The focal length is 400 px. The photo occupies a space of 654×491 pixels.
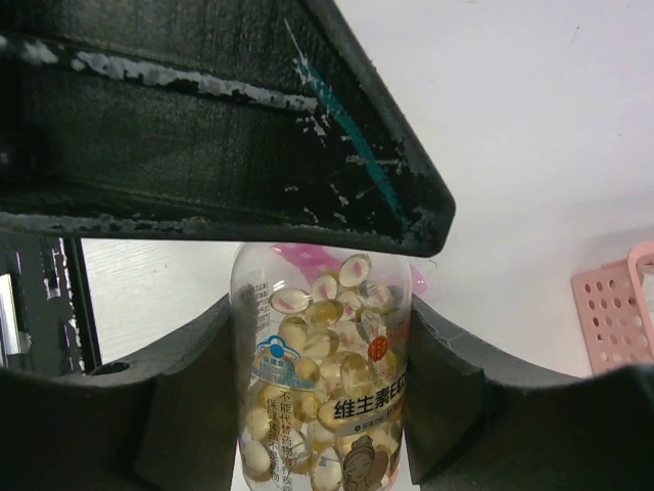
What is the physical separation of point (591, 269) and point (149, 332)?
1.361ft

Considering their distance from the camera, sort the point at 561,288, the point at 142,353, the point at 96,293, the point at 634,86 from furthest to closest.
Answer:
the point at 634,86 > the point at 561,288 > the point at 96,293 > the point at 142,353

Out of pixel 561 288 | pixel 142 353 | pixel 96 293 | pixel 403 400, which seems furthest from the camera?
pixel 561 288

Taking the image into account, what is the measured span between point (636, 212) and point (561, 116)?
12.2 cm

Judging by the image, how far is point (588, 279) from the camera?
1.156 ft

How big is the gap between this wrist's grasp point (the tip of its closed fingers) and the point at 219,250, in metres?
0.23

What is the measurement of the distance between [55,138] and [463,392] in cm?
7.9

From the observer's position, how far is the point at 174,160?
6.6 centimetres

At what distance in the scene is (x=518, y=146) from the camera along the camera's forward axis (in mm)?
404

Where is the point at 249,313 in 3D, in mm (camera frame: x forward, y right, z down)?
(99, -19, 17)

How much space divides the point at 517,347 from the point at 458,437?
1.090 ft

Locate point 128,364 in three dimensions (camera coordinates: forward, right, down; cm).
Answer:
(7.7, -3.9, 2.3)

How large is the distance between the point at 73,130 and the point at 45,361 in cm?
35.4

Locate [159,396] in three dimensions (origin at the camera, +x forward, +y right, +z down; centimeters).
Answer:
(6.1, -2.6, 2.3)

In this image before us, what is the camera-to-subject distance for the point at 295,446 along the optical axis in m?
0.10

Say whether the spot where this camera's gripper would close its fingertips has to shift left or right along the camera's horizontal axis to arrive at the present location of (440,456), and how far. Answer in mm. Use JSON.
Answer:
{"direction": "right", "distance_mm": 26}

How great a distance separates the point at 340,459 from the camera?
97 mm

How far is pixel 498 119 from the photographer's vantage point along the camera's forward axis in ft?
1.34

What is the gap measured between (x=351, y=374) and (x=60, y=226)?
0.07m

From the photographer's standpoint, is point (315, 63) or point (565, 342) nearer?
point (315, 63)

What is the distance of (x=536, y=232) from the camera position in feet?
1.27

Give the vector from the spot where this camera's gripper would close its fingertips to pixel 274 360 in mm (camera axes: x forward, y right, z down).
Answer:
(-55, -11, 10)

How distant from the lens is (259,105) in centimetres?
6.2

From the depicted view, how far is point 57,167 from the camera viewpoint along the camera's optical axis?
6.4cm

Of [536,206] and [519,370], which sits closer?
[519,370]

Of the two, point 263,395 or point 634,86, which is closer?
point 263,395

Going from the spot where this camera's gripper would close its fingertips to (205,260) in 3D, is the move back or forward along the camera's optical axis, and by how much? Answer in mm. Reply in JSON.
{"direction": "forward", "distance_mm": 211}
